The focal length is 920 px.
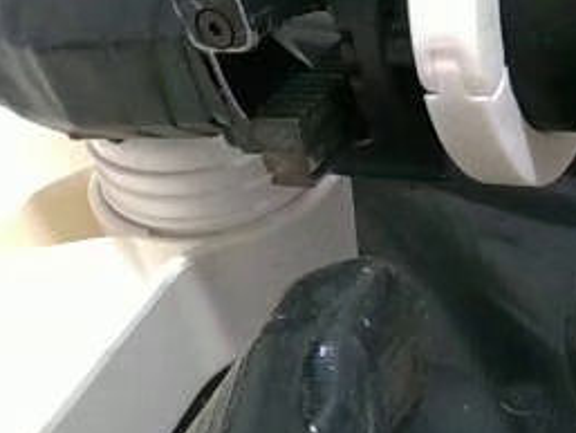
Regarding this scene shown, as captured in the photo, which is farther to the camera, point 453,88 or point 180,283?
point 180,283

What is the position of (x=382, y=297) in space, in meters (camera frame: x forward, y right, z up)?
(0.087, 0.009, -0.008)

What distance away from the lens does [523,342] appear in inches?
7.29

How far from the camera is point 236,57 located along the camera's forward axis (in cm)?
11.6

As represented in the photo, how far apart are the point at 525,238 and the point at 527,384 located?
0.138 feet

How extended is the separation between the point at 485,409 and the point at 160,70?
0.091 m

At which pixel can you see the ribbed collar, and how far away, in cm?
[175, 191], 15.9 cm

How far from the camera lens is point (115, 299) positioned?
0.161m

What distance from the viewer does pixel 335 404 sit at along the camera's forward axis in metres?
0.068

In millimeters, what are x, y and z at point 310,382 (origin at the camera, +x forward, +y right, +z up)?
(70, 2, -13)

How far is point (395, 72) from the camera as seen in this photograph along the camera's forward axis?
0.115 metres

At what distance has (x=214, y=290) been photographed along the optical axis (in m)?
0.169

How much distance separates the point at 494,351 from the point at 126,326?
0.075 metres

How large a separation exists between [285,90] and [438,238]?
0.093m

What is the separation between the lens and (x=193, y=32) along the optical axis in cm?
11.3

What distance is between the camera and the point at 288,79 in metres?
0.124
